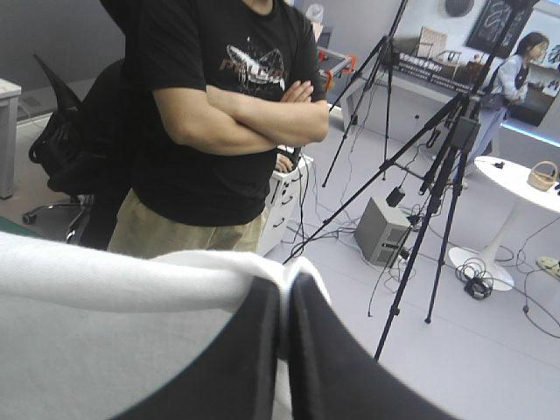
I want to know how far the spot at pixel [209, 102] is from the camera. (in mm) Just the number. 864
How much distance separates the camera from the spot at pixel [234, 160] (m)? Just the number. 1.049
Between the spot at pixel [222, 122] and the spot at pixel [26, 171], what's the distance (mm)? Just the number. 2121
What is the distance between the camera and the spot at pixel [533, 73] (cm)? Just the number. 455.7
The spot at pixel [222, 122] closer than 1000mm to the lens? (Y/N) Y.
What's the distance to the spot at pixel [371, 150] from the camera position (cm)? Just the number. 459.4
